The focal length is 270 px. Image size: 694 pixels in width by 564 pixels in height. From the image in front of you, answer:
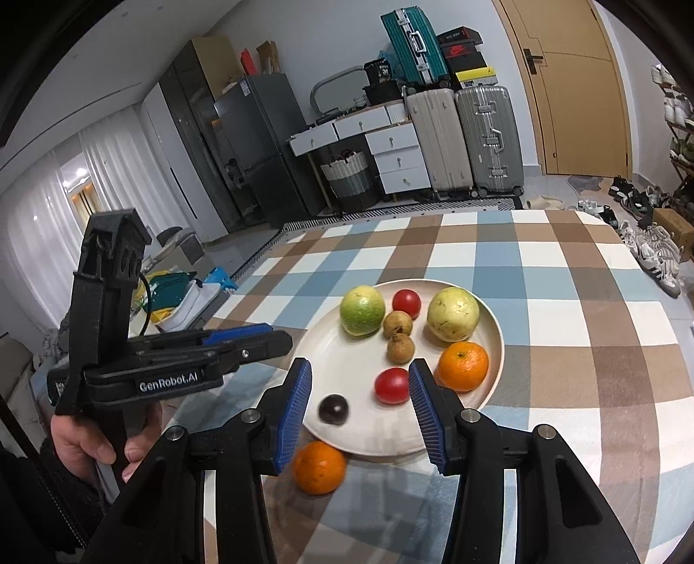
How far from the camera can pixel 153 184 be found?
243.8 cm

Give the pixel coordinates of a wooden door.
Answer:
(577, 87)

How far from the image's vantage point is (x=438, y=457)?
71 mm

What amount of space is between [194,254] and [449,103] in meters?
1.988

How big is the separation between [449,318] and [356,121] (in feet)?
5.864

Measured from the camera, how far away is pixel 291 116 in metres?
1.858

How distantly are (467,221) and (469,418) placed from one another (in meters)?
0.415

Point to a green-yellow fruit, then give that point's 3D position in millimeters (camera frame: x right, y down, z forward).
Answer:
(362, 310), at (3, 10, 259)

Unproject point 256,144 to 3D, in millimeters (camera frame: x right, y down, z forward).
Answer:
(-864, -1306, 1831)

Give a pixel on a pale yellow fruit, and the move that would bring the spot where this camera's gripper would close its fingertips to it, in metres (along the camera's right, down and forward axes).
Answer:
[453,313], offset (0.076, -0.026, 0.081)

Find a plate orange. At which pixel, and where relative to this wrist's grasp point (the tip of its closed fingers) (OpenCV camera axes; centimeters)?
[463,365], offset (7.5, 1.1, 5.1)

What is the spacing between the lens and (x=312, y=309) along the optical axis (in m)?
0.365

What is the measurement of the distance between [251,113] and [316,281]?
81.57 inches

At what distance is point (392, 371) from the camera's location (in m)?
0.203

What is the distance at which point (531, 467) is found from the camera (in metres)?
0.057

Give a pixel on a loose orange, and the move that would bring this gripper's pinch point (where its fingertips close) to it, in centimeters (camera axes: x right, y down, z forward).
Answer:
(320, 467), offset (-2.8, 7.6, 2.5)

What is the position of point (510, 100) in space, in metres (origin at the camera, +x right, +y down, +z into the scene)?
(0.870, -1.157, 1.021)

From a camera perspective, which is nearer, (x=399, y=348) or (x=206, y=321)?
(x=399, y=348)

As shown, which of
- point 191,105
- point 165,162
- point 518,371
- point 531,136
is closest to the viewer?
point 518,371

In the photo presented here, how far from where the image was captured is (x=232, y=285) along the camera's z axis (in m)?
1.328

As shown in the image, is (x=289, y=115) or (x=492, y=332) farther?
(x=289, y=115)

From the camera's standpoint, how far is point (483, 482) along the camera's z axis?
0.164 ft
